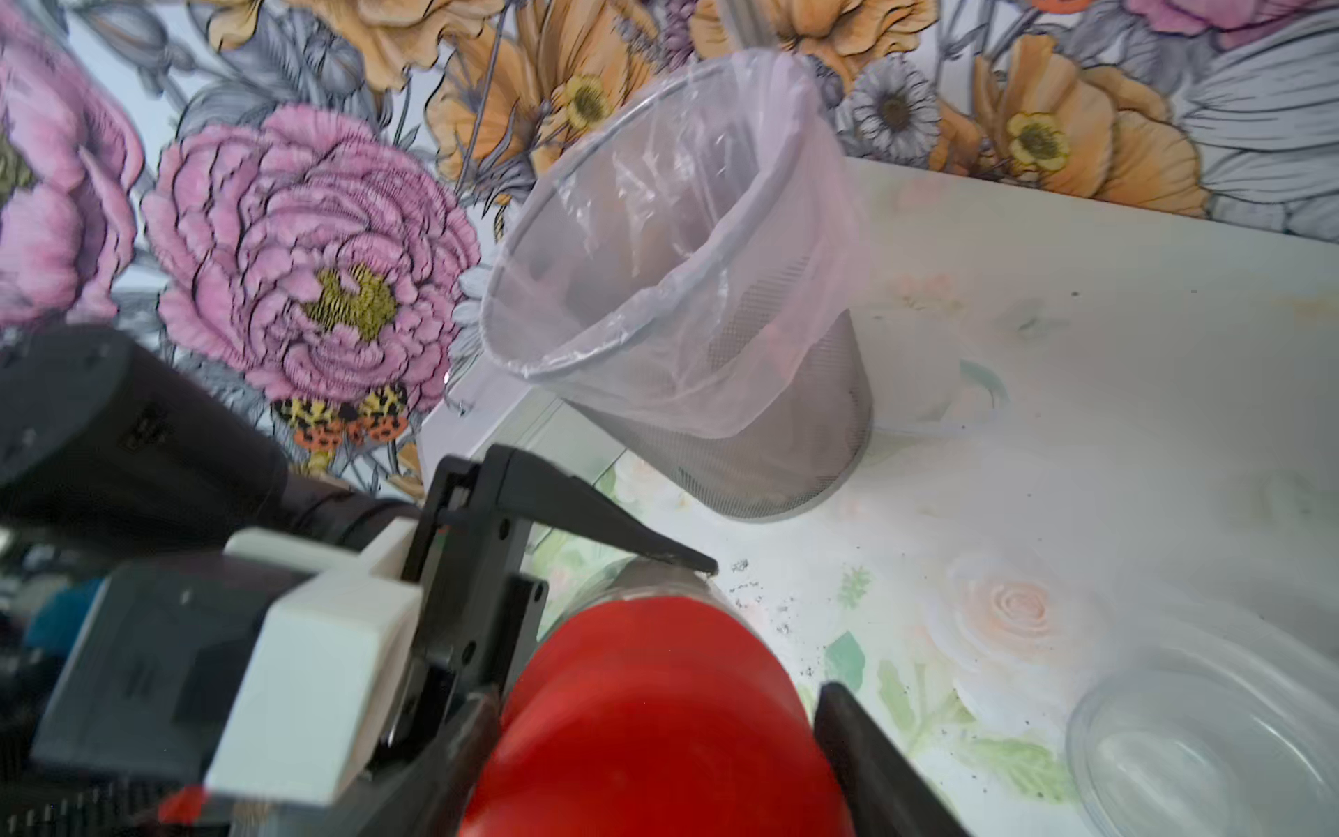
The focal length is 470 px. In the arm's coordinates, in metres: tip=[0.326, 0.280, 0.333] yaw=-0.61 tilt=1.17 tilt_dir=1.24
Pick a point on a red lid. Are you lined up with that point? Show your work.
Red lid: at (657, 736)
Going straight down, the gripper lands at: (660, 704)
Offset right in the picture ≈ 0.014 m
Offset up in the picture ≈ -0.007 m
Picture right, in the arm's axes = (cos(yaw), sin(yaw)) = (cos(-0.61), sin(-0.61)) = (0.820, -0.573)
Picture up, in the arm's axes = (-sin(yaw), cos(yaw)) = (0.573, 0.820)
Move = offset right × picture right + offset up × picture up = 0.014 × (0.820, -0.573) + (-0.007) × (0.573, 0.820) = (0.007, -0.014) m
New position = tip + move = (0.326, 0.280) + (0.007, -0.014) = (0.333, 0.266) m
Distance to move = √(0.007² + (-0.014)²) = 0.016 m
Lined up (within 0.02 m)? 0.016 < 0.02, so yes
